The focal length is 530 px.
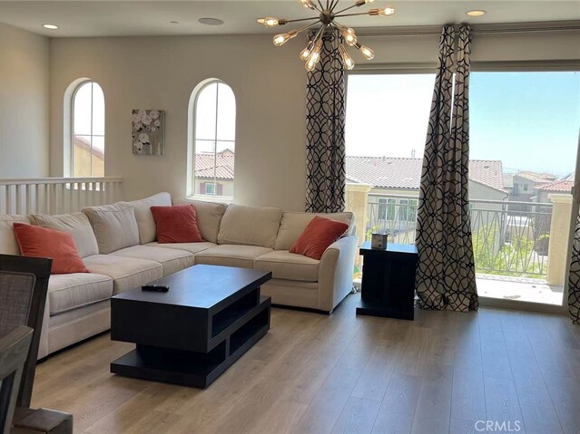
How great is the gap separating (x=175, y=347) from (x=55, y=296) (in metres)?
0.89

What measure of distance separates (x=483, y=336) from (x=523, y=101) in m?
2.30

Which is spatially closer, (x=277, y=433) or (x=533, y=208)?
(x=277, y=433)

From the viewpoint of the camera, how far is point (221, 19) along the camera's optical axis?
5.08 m

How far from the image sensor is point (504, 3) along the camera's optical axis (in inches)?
165

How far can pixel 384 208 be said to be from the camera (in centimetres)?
580

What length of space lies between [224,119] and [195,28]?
41.1 inches

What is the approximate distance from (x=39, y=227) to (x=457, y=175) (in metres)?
3.58

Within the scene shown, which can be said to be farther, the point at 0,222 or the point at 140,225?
the point at 140,225

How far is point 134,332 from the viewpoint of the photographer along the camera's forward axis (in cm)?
307

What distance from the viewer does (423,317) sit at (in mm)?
4669

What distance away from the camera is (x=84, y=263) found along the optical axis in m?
4.10

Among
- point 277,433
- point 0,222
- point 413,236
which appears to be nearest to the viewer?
point 277,433

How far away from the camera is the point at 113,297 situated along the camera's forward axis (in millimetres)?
3126

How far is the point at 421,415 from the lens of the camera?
9.08 ft

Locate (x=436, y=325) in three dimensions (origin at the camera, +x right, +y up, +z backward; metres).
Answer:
(1.23, -0.92, -4.43)

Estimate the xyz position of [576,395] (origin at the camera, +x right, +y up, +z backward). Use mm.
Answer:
(1689, -1053, -3099)

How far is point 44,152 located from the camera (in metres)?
6.38

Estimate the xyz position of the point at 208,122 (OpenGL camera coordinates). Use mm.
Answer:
(-953, 1102, -6140)

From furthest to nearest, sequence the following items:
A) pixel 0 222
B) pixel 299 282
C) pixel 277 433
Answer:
pixel 299 282, pixel 0 222, pixel 277 433

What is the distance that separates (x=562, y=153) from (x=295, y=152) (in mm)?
2578

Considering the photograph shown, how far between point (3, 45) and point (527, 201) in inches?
224

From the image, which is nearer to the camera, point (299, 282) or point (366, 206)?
point (299, 282)
